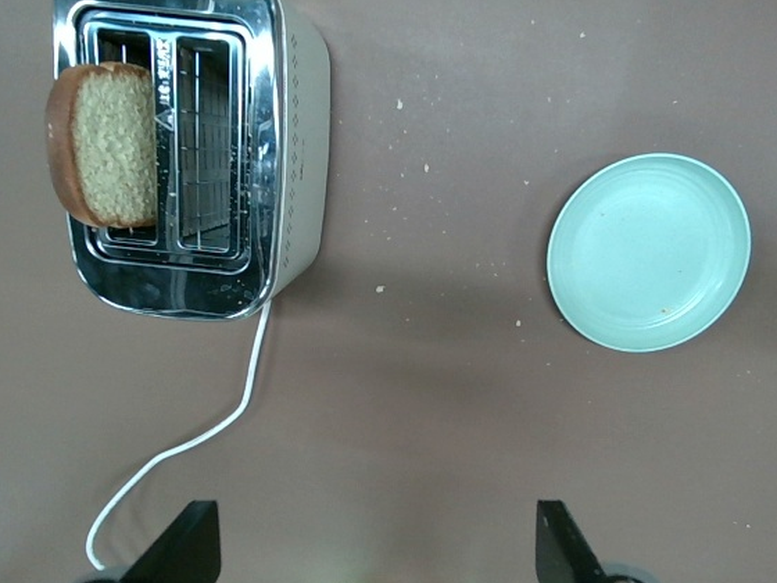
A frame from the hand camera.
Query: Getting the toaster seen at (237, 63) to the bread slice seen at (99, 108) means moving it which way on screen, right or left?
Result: left
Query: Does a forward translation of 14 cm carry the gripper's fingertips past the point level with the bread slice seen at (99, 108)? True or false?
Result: False
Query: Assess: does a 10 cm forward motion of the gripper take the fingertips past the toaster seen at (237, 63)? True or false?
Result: False
